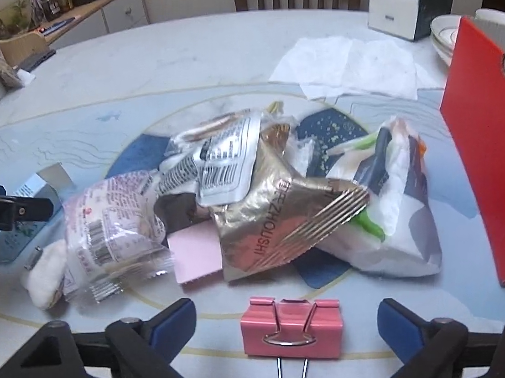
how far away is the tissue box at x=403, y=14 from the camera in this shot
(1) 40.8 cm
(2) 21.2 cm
(1) 40.8 cm
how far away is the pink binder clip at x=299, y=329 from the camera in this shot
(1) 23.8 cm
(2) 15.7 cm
(2) 15.7 cm
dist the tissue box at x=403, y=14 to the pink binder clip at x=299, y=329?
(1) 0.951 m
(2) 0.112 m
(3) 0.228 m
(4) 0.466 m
(4) 0.466 m
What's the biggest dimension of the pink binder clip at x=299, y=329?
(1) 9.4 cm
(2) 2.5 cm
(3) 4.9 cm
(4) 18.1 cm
(3) 4.9 cm
